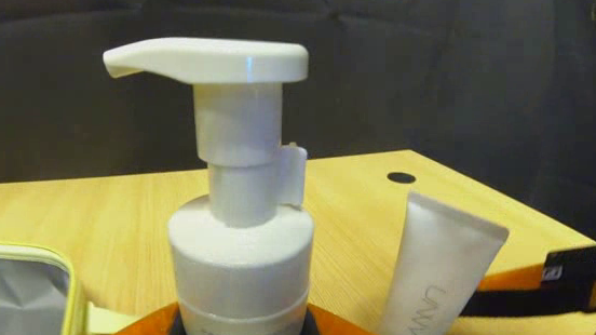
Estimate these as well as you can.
- Range to pixel [81, 286]? Give it in meters. Roughly is fine. Return JSON.
- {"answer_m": 0.22}
- Range to pixel [140, 17]? Give it in meters. Roughly is fine. Return JSON.
- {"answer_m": 0.46}
- Range to pixel [329, 34]? Give it in meters. Roughly is fine. Return JSON.
- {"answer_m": 0.60}
- Range to pixel [42, 139]? Give it in meters. Roughly is fine. Return JSON.
- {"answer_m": 0.49}
